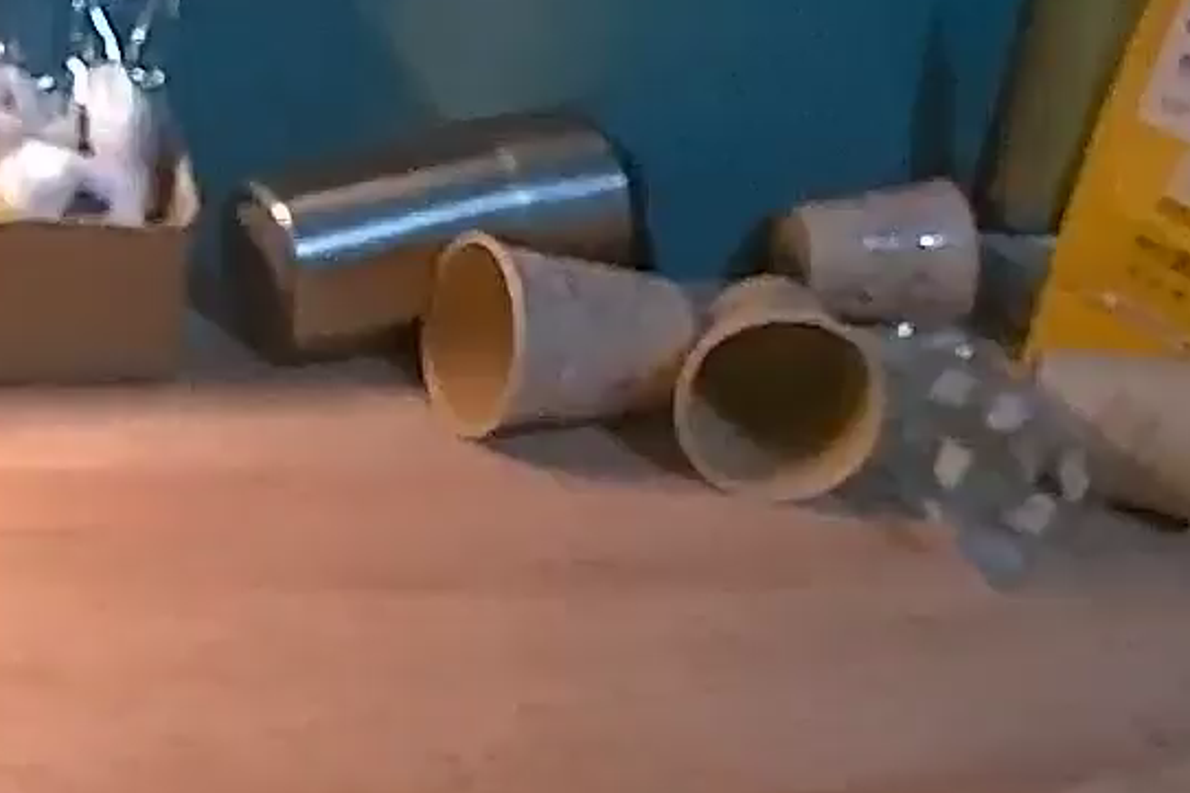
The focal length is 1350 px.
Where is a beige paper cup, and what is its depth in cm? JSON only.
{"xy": [522, 338], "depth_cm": 45.6}
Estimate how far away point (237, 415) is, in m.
0.474
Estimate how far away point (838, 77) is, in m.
0.635
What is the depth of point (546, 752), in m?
0.359
